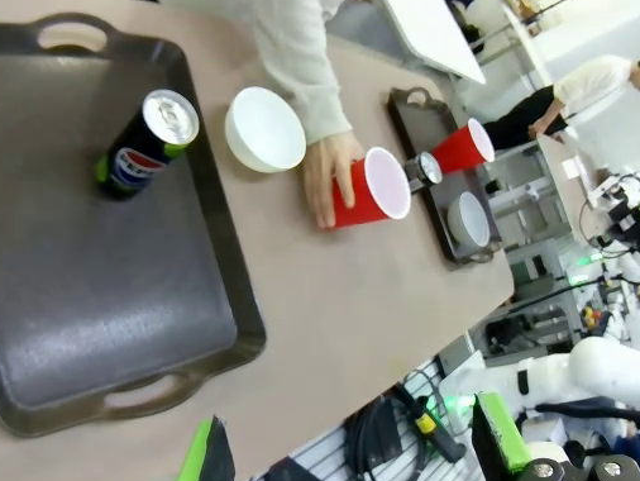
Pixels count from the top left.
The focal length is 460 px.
Input: Estimate how far the surface at (x=9, y=324) lies from the surface at (x=84, y=439) in the physical scene. Reply in plain English.
Output: I'd say 0.116 m.
Input: depth check: the surface at (x=468, y=303) beyond the surface at (x=9, y=324)?
Output: Yes.
Input: Determine whether the surface at (x=218, y=148) or the surface at (x=84, y=439) is closer to the camera. Reply in plain English.
Output: The surface at (x=84, y=439) is in front.
Input: What distance separates the surface at (x=190, y=432) from the camera? Reply in plain English.
Output: 0.419 m or so.
Input: How far does the surface at (x=468, y=303) sit from the surface at (x=218, y=148)? Reply in plain English.
Output: I'd say 0.703 m.
Input: Distance between the surface at (x=105, y=434) and the surface at (x=190, y=432) please
Reply in plain English.
Output: They're about 0.094 m apart.
Input: closer to camera: the surface at (x=495, y=48) or the surface at (x=105, y=434)? Reply in plain English.
Output: The surface at (x=105, y=434) is closest.
